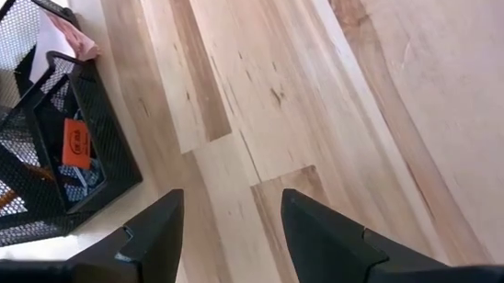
Compute the distance along the gripper's forward axis from the finger tips to the organizer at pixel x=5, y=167. Report lengths in metres.
About 0.102 meters.
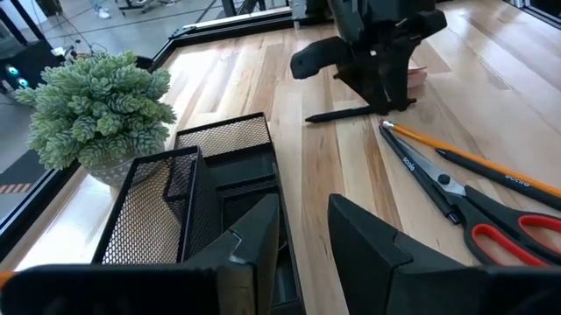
Compute the distance along the gripper's forward axis from the finger tips to the orange pencil at pixel x=388, y=125. Report lengths in metres.
About 0.236 meters.
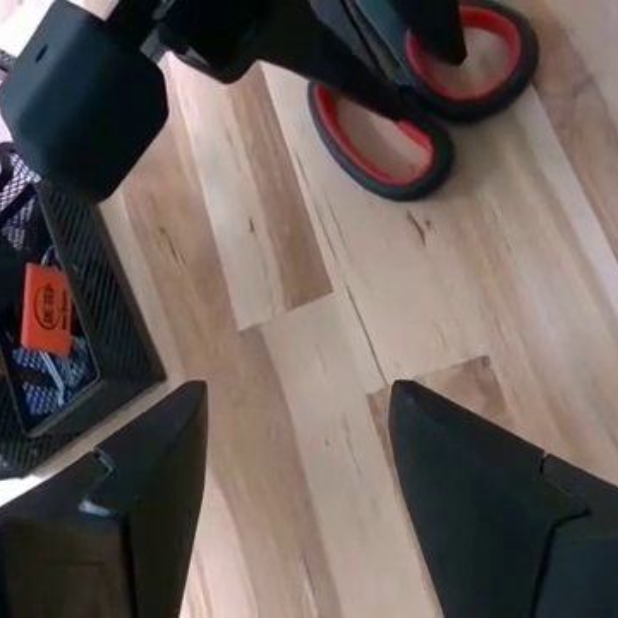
Compute the distance along the gripper's forward axis from the finger tips to the scissors at pixel x=395, y=45. Report lengths in metres.
About 0.092 meters.
